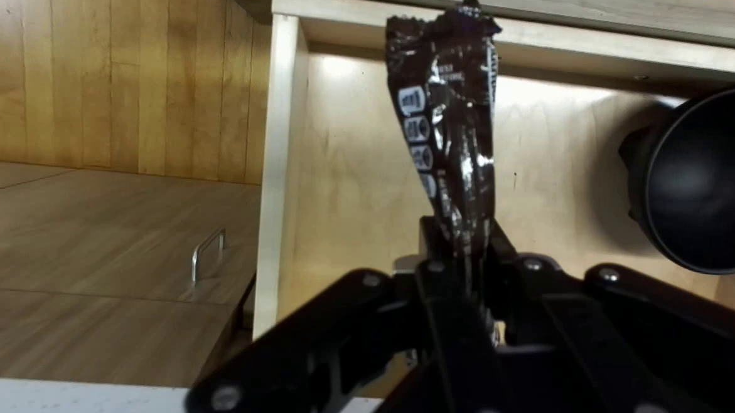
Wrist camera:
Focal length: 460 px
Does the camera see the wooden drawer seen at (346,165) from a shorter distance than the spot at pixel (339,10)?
No

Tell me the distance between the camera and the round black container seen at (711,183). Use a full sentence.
The range from the camera to the round black container seen at (711,183) is 13 in.

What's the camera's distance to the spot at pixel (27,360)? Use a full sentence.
From where the picture was taken, the spot at pixel (27,360) is about 12 in away.

